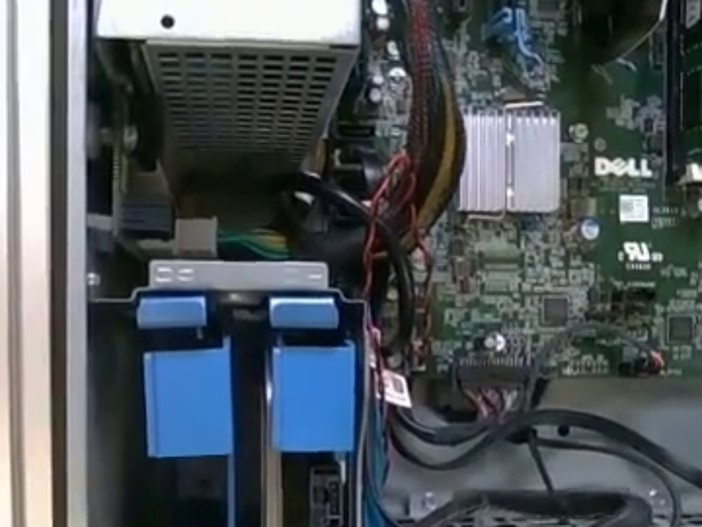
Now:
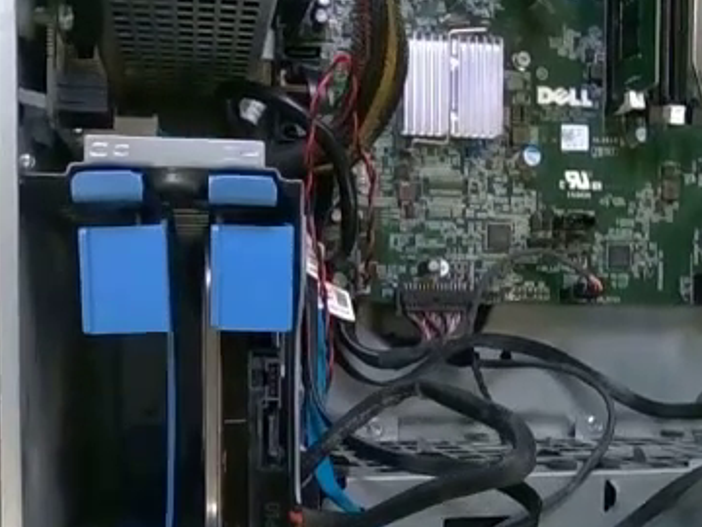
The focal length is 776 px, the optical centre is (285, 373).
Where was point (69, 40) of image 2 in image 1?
[132, 155]
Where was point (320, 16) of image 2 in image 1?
[375, 95]
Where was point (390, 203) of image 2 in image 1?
[445, 279]
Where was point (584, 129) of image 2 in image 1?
[643, 200]
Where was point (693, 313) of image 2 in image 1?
out of view
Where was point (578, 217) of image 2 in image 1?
[637, 290]
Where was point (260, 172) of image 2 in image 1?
[322, 294]
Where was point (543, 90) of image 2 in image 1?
[600, 161]
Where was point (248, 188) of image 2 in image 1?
[310, 312]
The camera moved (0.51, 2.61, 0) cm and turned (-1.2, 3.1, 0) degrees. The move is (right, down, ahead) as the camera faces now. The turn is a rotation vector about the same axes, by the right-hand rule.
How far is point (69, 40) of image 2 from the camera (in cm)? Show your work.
Match in image 1: (132, 155)
Lens distortion: small
Without the rotation = (132, 155) rotated by (1.2, -3.1, 0) degrees = (87, 135)
Shift in y = 135 - 40 = 95 px
Pixels from centre = 135 - 373 = -238 px
Depth = (focal length × move down - pixels from centre × move ahead) / shift = (776 × 2.61 - (-238) × 0) / 95 = (2025.36 - 0) / 95 = 2025.36 / 95 = 21.3 cm
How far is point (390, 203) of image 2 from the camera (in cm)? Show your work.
Match in image 1: (445, 279)
Lens distortion: small
Without the rotation = (445, 279) rotated by (1.2, -3.1, 0) degrees = (402, 263)
Shift in y = 263 - 203 = 60 px
Pixels from centre = 263 - 373 = -110 px
Depth = (focal length × move down - pixels from centre × move ahead) / shift = (776 × 2.61 - (-110) × 0) / 60 = (2025.36 - 0) / 60 = 2025.36 / 60 = 33.8 cm
